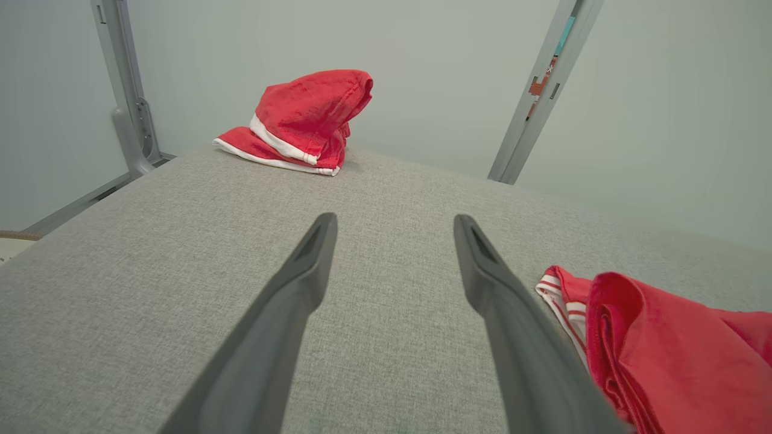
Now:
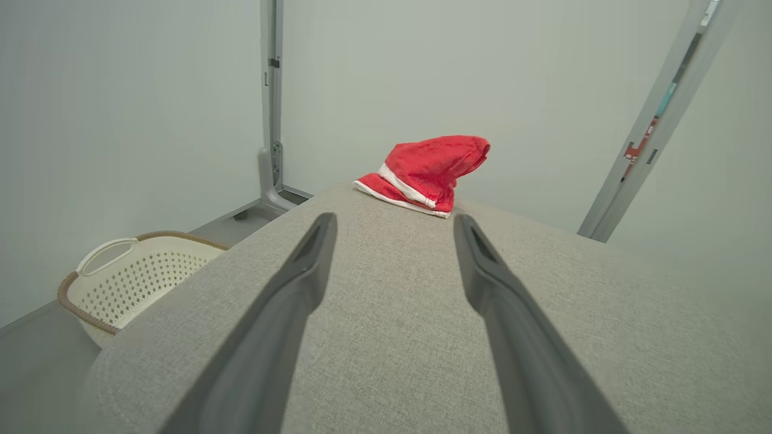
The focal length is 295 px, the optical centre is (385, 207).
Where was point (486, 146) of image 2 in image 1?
[368, 81]
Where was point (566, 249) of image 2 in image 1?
[468, 197]
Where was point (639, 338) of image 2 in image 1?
[540, 292]
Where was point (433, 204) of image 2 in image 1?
[314, 159]
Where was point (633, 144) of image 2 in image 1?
[537, 79]
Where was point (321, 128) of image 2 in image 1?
[195, 77]
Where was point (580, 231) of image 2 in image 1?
[490, 175]
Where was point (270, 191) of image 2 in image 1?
[139, 162]
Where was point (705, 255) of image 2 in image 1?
[601, 187]
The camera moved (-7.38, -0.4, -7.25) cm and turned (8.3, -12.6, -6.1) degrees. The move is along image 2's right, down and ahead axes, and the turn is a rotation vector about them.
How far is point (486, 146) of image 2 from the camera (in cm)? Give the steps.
In image 1: (368, 81)
Lens distortion: small
Without the rotation = (368, 81) rotated by (-8.3, 12.6, 6.1) degrees = (443, 130)
Shift in x = 443 − 486 = -43 px
Pixels from centre = 443 − 385 = 58 px
Depth = (focal length × move right − pixels from centre × move ahead) ÷ shift = (295 × (-7.38) − 58 × (-7.25)) ÷ (-43) = (-2177.1 − (-420.5)) ÷ (-43) = -1756.6 ÷ (-43) = 40.9 cm
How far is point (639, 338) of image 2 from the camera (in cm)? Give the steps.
In image 1: (540, 292)
Lens distortion: too large to triangulate
Estimated depth ≈ 28.3 cm
